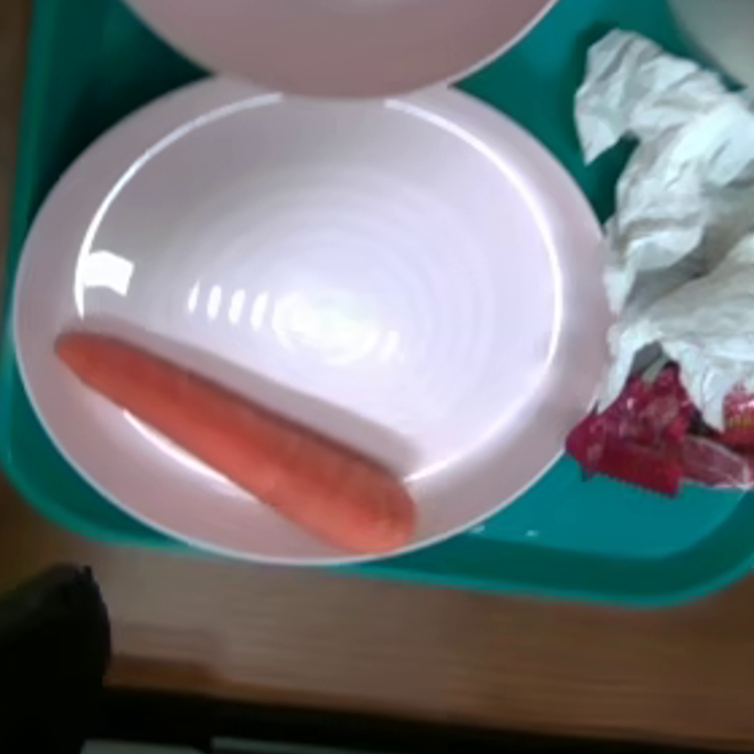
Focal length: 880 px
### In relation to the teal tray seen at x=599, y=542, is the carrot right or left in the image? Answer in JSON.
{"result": "left"}

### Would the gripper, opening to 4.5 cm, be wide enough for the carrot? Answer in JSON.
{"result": true}

